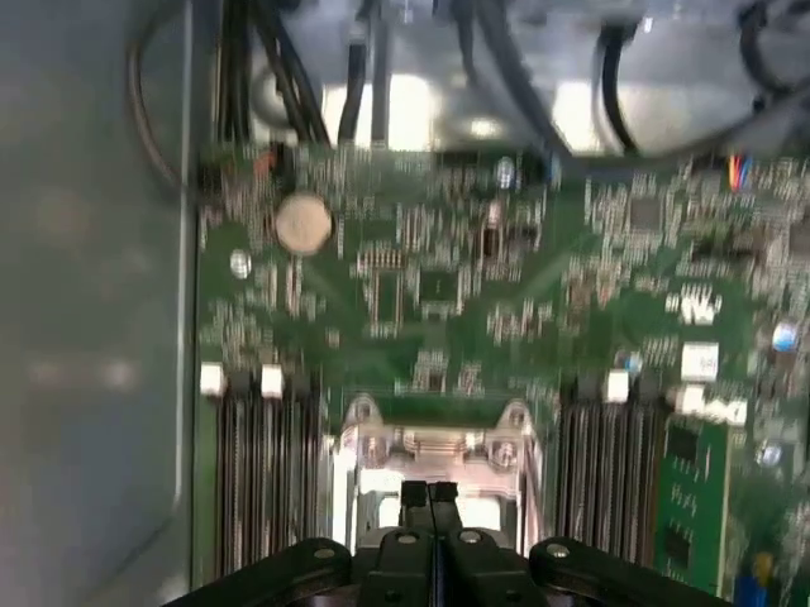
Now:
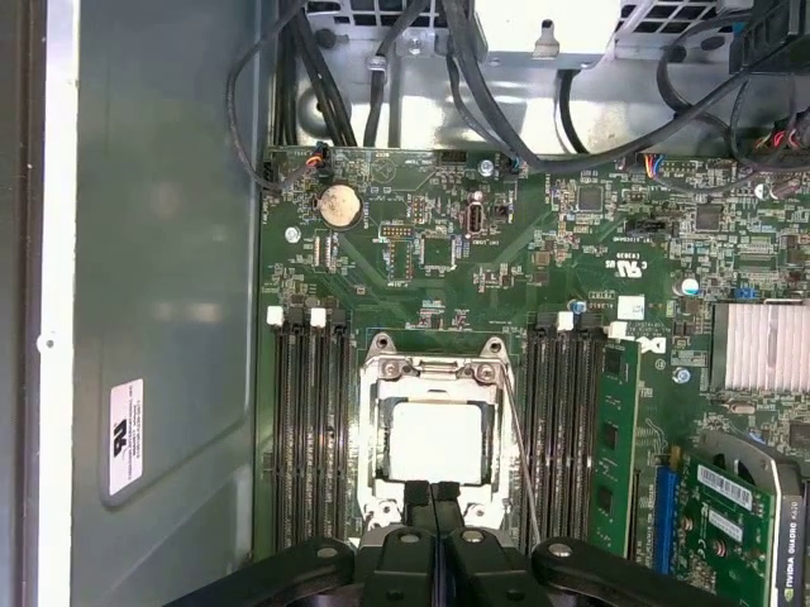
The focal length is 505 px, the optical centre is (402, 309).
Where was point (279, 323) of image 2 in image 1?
[216, 388]
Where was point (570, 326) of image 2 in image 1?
[624, 395]
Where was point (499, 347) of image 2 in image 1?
[522, 416]
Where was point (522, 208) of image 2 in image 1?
[552, 227]
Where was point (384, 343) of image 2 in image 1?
[365, 411]
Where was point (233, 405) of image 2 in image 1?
[152, 508]
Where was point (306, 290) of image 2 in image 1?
[260, 339]
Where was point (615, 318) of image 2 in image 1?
[679, 376]
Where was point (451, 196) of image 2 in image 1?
[456, 211]
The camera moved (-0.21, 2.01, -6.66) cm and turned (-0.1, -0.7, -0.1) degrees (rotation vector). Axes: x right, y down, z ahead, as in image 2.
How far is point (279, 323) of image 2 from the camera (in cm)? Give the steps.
Match in image 1: (216, 388)
Lens distortion: small
With the camera's turn undone = (216, 388) rotated by (0.1, 0.7, 0.1) degrees = (223, 386)
Shift in y = 386 - 323 = 63 px
Pixels from centre = 386 - 309 = 77 px
Depth = (focal length × move down - pixels from centre × move ahead) / shift = (505 × 2.01 - 77 × (-6.66)) / 63 = (1015.05 - (-512.82)) / 63 = 1527.87 / 63 = 24.3 cm
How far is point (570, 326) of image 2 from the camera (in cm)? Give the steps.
Match in image 1: (624, 395)
Lens distortion: small
With the camera's turn undone = (624, 395) rotated by (0.1, 0.7, 0.1) degrees = (631, 395)
Shift in y = 395 - 326 = 69 px
Pixels from centre = 395 - 309 = 86 px
Depth = (focal length × move down - pixels from centre × move ahead) / shift = (505 × 2.01 - 86 × (-6.66)) / 69 = (1015.05 - (-572.76)) / 69 = 1587.81 / 69 = 23.0 cm
